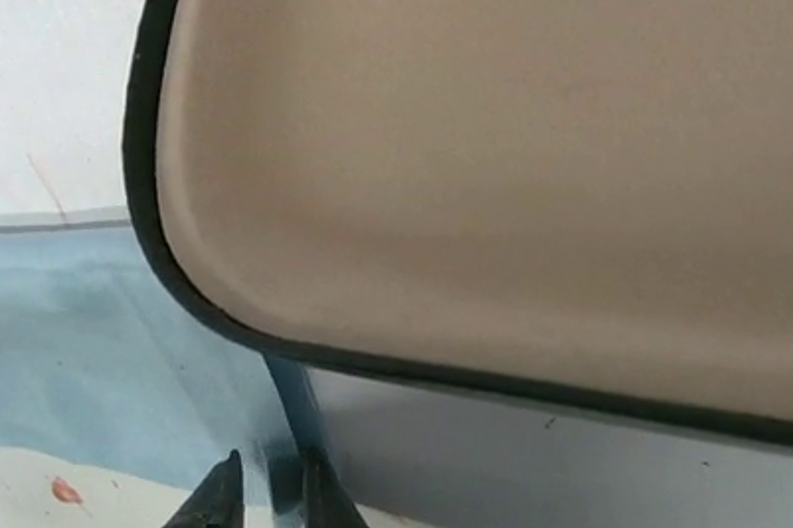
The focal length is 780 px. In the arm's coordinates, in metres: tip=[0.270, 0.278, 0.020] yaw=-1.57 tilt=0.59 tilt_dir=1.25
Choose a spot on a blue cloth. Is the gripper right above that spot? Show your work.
Blue cloth: at (46, 333)
Going straight down, the gripper lands at: (277, 473)
Offset right in the picture ≈ -0.056 m
Offset up in the picture ≈ 0.013 m
Picture right, in the arm's axes = (cos(yaw), sin(yaw)) = (cos(-1.57), sin(-1.57)) = (0.001, -1.000)
Picture up, in the arm's axes = (-sin(yaw), cos(yaw)) = (1.000, 0.001)
Move = offset right × picture right + offset up × picture up = -0.056 × (0.001, -1.000) + 0.013 × (1.000, 0.001) = (0.013, 0.056) m
New position = tip + move = (0.270, 0.278) + (0.013, 0.056) = (0.283, 0.334) m
Distance to move = √(0.013² + 0.056²) = 0.057 m
Lined up (within 0.02 m)? 0.057 ≥ 0.02, so no
